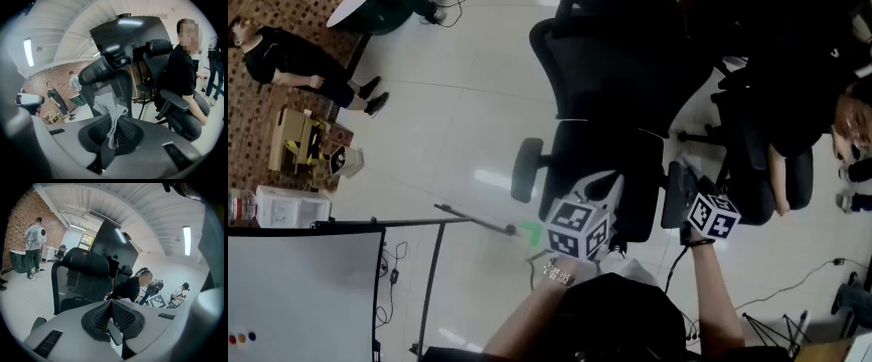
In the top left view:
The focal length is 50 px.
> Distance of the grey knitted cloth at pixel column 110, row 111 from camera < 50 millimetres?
No.
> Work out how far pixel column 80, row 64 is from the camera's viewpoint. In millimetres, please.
2836 millimetres.
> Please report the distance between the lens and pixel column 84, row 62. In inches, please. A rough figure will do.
124 inches.
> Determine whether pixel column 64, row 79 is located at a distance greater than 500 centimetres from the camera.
No.
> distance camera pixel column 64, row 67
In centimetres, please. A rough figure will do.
208 centimetres.
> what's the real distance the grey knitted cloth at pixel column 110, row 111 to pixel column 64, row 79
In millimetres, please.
3114 millimetres.
